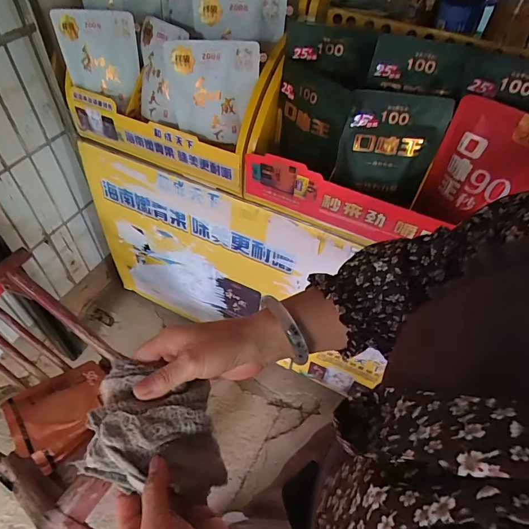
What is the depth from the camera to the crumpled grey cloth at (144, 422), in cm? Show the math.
Opposite edges: (78, 469), (226, 469)
True size across the view ≈ 12.3 cm
Apparent size = 226 - 78 = 148 px
Focal length ≈ 390 px
Depth = focal length × true size / apparent size = 390 × 12.3 / 148 = 32.4 cm
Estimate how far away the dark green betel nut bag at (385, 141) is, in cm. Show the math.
Opposite edges: (412, 94), (379, 199)
True size across the view ≈ 17.7 cm
Apparent size = √((412 - 379)² + (199 - 94)²) = 110 px
Depth = focal length × true size / apparent size = 390 × 17.7 / 110 = 62.8 cm
